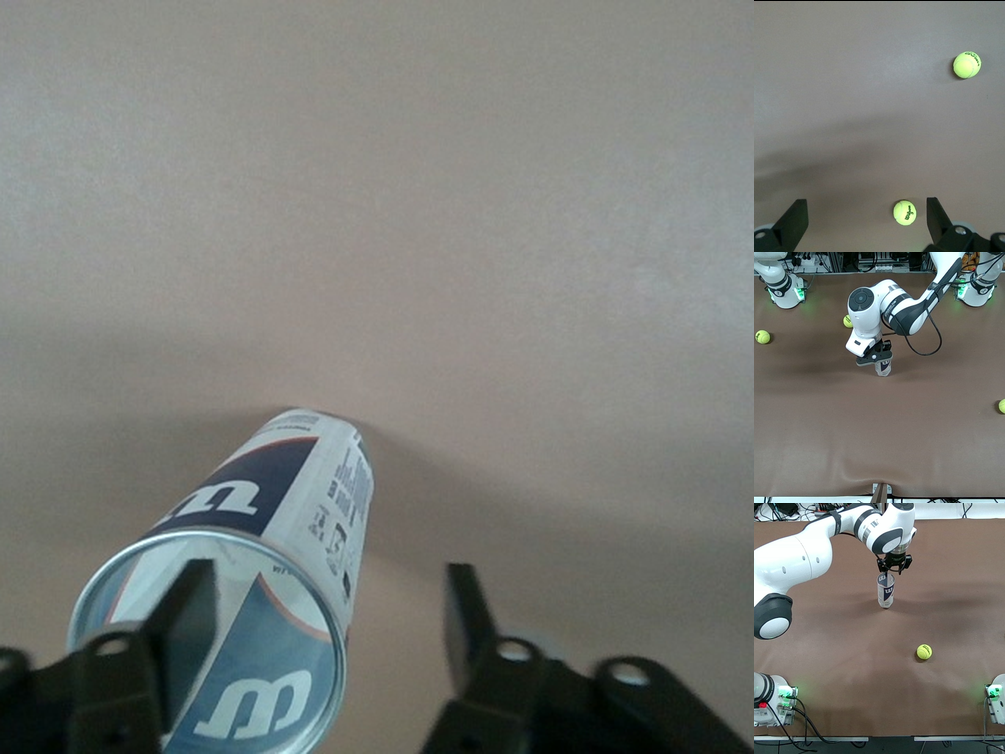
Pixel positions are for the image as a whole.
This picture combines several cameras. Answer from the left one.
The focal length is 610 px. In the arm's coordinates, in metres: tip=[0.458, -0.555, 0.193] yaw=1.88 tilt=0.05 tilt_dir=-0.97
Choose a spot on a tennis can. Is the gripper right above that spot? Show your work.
Tennis can: pixel (283, 502)
Going straight down, the gripper lands at: (329, 613)
Error right in the image ~ -0.016 m
Error up in the image ~ 0.024 m
Image right, in the arm's axes = (cos(yaw), sin(yaw)) = (cos(1.88), sin(1.88)) = (-0.304, 0.953)
Image up, in the arm's axes = (-sin(yaw), cos(yaw)) = (-0.953, -0.304)
Move = error right * image right + error up * image up = -0.016 * (-0.304, 0.953) + 0.024 * (-0.953, -0.304) = (-0.018, -0.023) m
Goal = tip + move = (0.458, -0.555) + (-0.018, -0.023) = (0.440, -0.578) m
Length of the move = sqrt((-0.018)**2 + (-0.023)**2) = 0.029 m
Lined up (within 0.02 m)? 0.029 >= 0.02, so no
